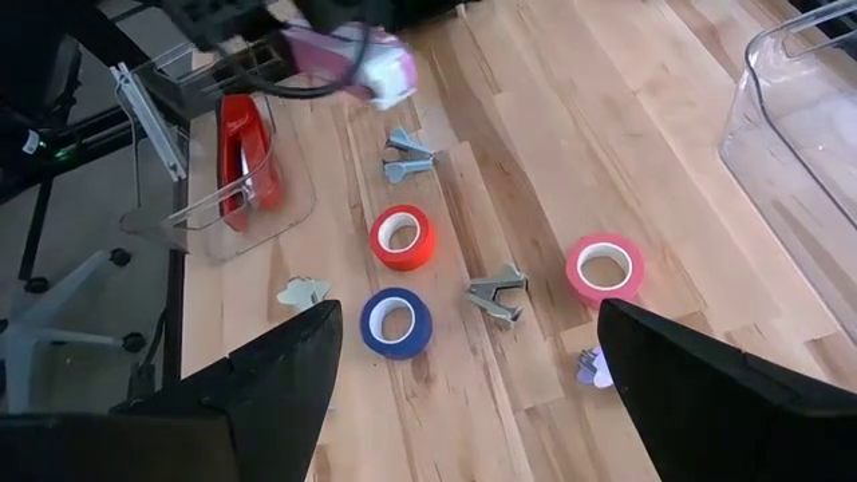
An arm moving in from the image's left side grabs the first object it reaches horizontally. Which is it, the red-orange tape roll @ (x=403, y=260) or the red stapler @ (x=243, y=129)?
the red stapler

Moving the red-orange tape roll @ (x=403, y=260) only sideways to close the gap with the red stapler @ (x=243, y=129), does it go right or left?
left

